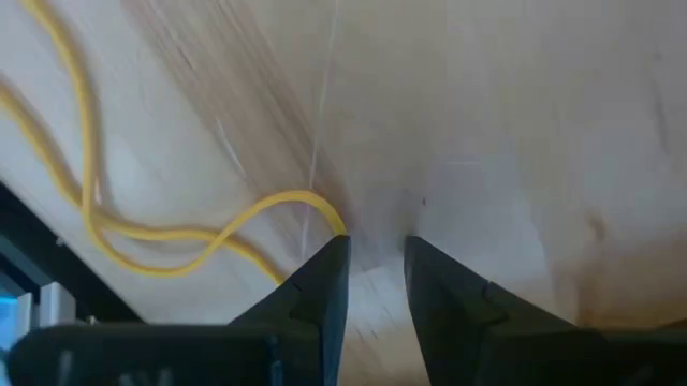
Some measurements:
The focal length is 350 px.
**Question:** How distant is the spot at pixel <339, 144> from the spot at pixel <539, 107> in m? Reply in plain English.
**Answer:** roughly 0.051 m

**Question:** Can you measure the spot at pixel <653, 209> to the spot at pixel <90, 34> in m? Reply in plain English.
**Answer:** Approximately 0.157 m.

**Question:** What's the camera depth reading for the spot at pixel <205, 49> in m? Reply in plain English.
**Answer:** The spot at pixel <205, 49> sits about 0.083 m away.

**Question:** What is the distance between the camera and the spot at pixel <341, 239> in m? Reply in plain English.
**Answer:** Its depth is about 0.096 m.

